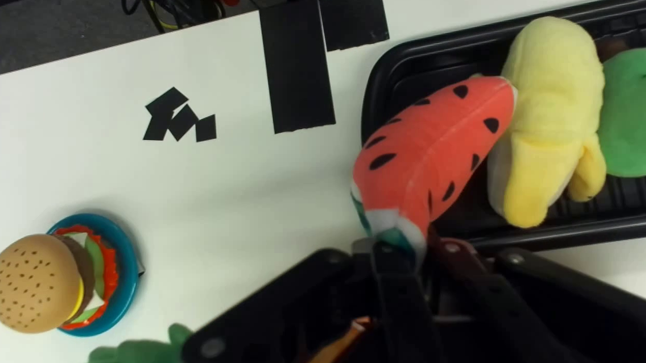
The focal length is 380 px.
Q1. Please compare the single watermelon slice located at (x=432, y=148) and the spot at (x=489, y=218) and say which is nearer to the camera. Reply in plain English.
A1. Should be the single watermelon slice located at (x=432, y=148).

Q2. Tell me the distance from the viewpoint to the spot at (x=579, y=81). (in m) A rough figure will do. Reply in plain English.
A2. The spot at (x=579, y=81) sits about 0.21 m away.

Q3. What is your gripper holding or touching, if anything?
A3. It is holding a plush watermelon slice.

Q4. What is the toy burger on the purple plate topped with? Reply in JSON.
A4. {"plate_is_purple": false, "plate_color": "blue", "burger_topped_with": "a brown bun with dark seed marks"}

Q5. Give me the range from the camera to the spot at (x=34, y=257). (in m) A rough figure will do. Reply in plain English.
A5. Roughly 0.26 m.

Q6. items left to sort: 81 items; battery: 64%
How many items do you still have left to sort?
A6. 81 items

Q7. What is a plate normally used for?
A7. Serving food

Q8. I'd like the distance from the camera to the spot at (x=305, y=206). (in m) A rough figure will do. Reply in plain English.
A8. About 0.30 m from the camera.

